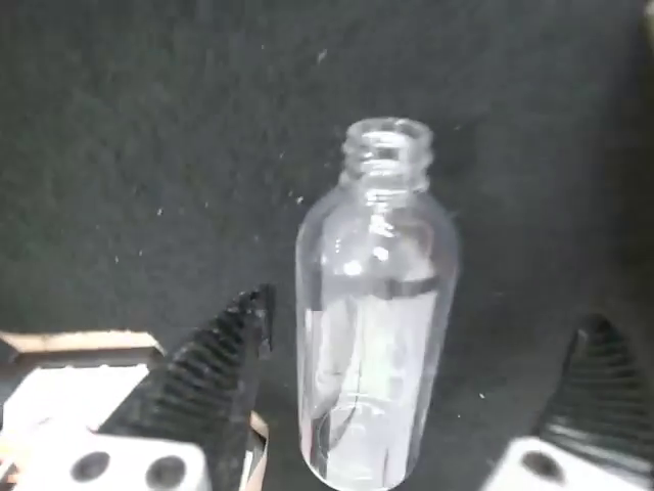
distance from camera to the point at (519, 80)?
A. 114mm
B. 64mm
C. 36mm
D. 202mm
A
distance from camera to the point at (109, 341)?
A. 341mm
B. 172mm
B
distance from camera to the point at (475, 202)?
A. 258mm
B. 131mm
B
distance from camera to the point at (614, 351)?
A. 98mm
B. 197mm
A
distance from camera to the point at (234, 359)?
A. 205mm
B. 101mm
B
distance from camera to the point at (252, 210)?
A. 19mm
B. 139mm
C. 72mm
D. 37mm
B
